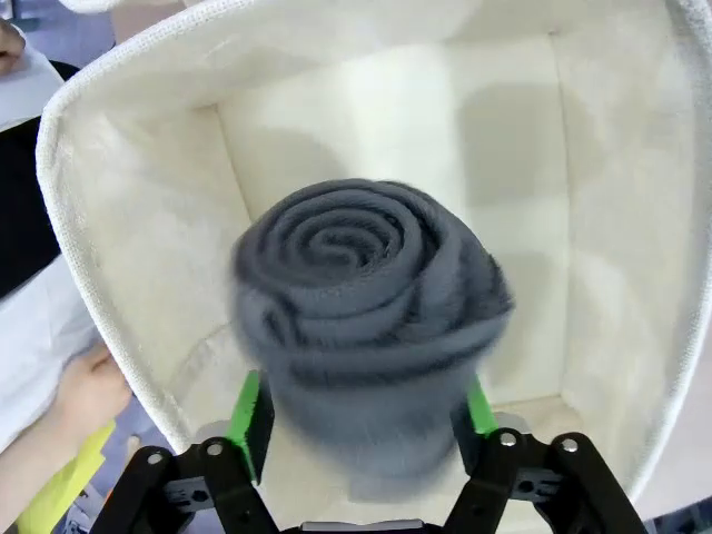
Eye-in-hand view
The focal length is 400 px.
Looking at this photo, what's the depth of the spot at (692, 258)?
Looking through the camera, the spot at (692, 258) is about 10.1 cm away.
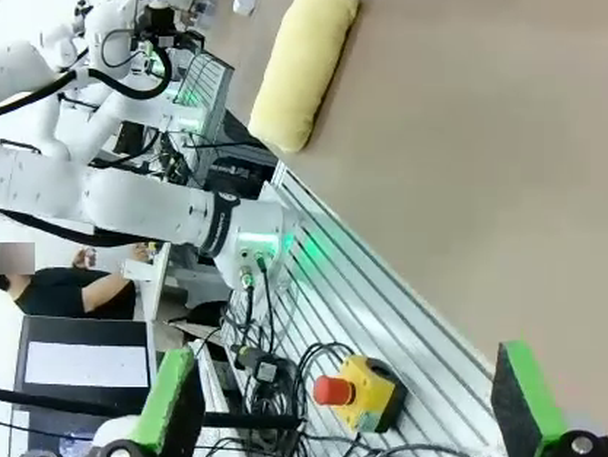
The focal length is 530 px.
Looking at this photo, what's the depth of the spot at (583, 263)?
Looking through the camera, the spot at (583, 263) is about 28.1 cm away.
